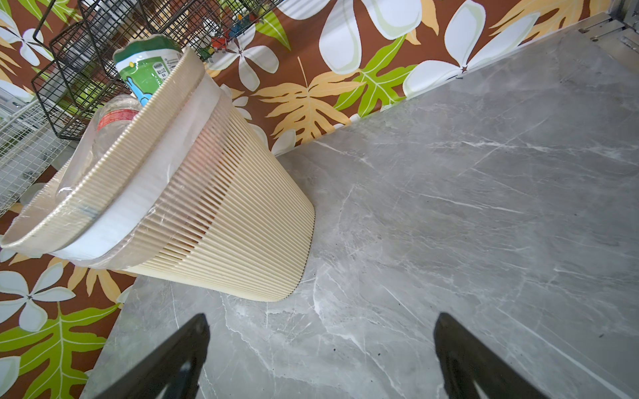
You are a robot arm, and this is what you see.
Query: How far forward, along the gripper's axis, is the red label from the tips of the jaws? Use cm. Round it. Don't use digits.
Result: Eighteen centimetres
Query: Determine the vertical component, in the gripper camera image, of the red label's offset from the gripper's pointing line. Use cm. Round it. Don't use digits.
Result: Six centimetres up
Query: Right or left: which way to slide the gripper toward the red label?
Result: Left
